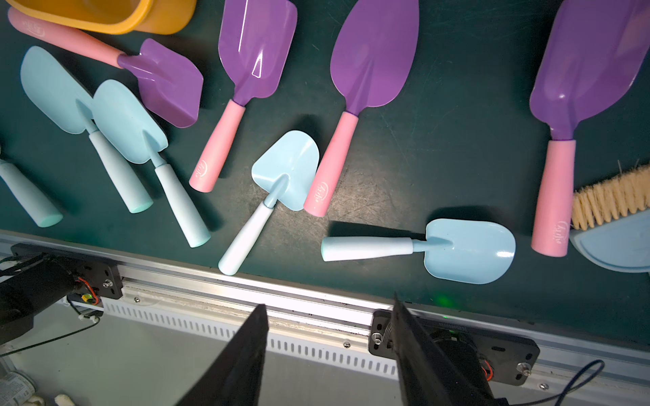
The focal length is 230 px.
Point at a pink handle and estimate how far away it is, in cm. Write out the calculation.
Position in the image: (551, 226)
Edges: (548, 255), (561, 141)
Size in the image = √((561 - 548)² + (255 - 141)²) = 115 px
Actual size ≈ 9.9 cm
Depth = focal length · actual size / size in the image = 230 · 9.9 / 115 = 19.8 cm
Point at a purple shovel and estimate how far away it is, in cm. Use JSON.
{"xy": [373, 54], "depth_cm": 20.9}
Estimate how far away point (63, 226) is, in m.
0.36
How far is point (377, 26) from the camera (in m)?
0.20
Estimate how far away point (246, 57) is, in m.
0.23
